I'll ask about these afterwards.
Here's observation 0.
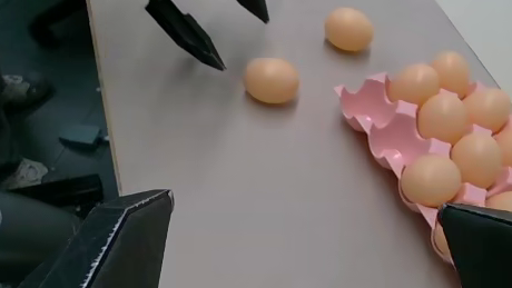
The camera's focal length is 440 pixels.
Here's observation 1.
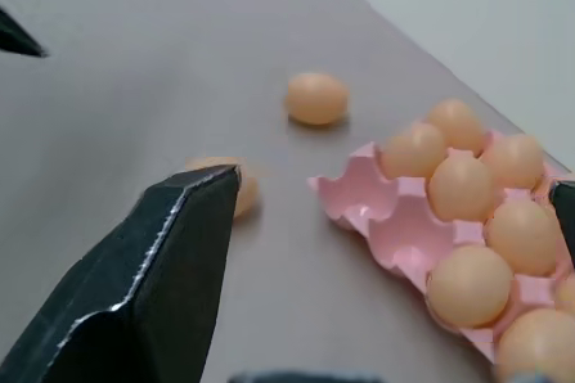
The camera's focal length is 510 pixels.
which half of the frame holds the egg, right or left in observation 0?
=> right
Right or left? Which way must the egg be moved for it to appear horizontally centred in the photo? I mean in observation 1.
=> left
